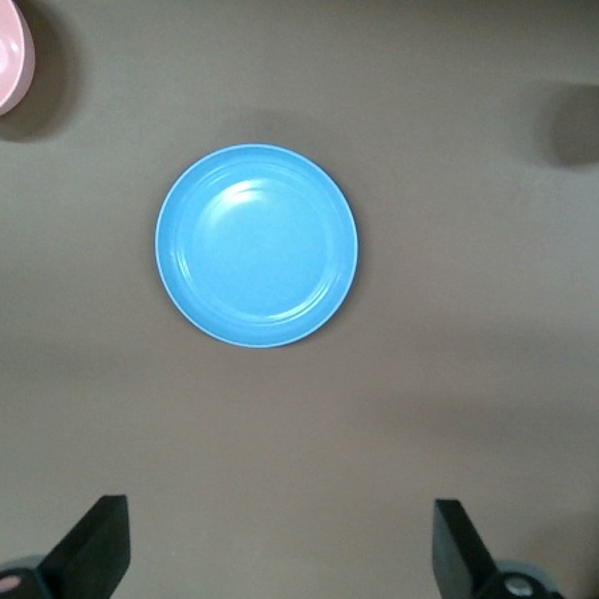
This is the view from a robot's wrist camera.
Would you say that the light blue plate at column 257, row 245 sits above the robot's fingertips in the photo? Yes.
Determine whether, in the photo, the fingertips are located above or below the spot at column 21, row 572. In the photo, the fingertips are above the spot at column 21, row 572.
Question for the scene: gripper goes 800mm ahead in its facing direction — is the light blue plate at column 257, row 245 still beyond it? no
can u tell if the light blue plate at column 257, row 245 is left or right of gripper For alignment with the light blue plate at column 257, row 245, the direction of travel is left.
